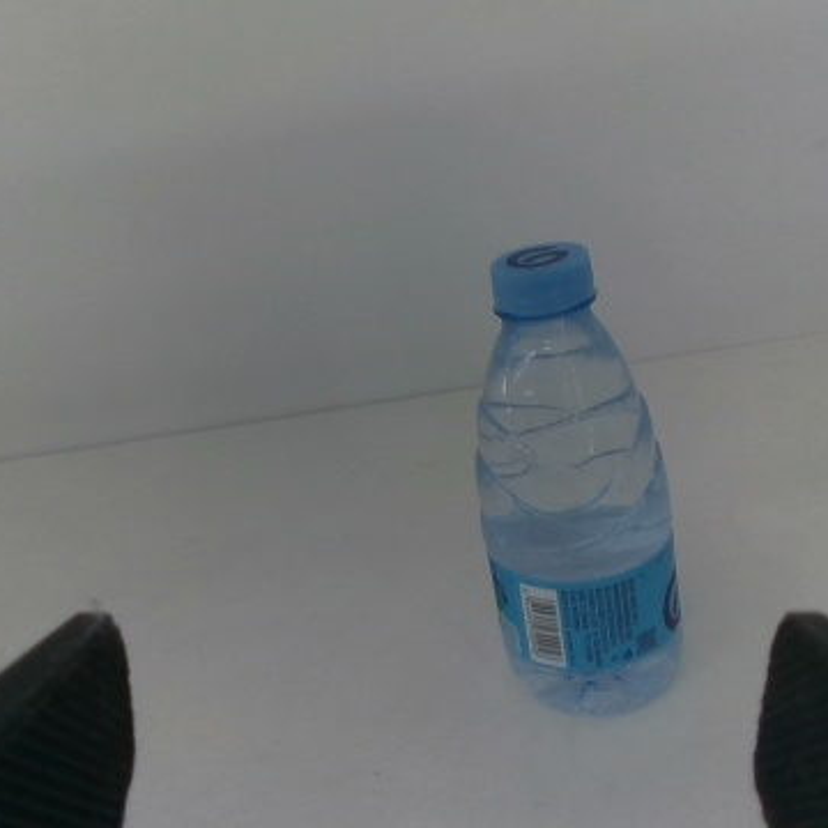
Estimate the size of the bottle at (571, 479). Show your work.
Physical size ≈ 16.2 cm
Edge pixels: (547, 244), (596, 710)
Apparent size = √((596 - 547)² + (710 - 244)²) = 469 px
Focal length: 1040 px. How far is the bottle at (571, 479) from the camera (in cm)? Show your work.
Depth = focal length × physical size / apparent size = 1040 × 16.2 / 469 = 35.9 cm
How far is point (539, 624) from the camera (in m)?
0.350
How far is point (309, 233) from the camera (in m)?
0.614
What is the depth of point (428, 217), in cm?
60.4
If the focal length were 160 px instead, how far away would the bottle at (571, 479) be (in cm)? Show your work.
Depth = focal length × physical size / apparent size = 160 × 16.2 / 469 = 5.5 cm
